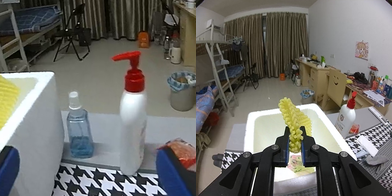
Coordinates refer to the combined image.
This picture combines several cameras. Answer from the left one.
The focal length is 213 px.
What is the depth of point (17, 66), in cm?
221.0
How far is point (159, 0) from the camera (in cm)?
323.2
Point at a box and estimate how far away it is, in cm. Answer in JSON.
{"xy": [25, 134], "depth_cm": 22.8}
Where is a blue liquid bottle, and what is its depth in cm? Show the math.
Position in the image: (78, 130)
Opposite edges: (66, 126), (89, 124)
Size in the image = sqrt((89 - 66)^2 + (126 - 124)^2) = 23 px
Actual size ≈ 3.9 cm
Distance = focal length * actual size / size in the image = 213 * 3.9 / 23 = 36.1 cm
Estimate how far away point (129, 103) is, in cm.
27.6
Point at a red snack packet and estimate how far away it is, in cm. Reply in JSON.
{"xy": [186, 151], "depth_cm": 32.5}
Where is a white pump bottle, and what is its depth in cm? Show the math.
Position in the image: (132, 127)
Opposite edges: (119, 114), (146, 112)
Size in the image = sqrt((146 - 119)^2 + (114 - 112)^2) = 27 px
Actual size ≈ 3.7 cm
Distance = focal length * actual size / size in the image = 213 * 3.7 / 27 = 29.2 cm
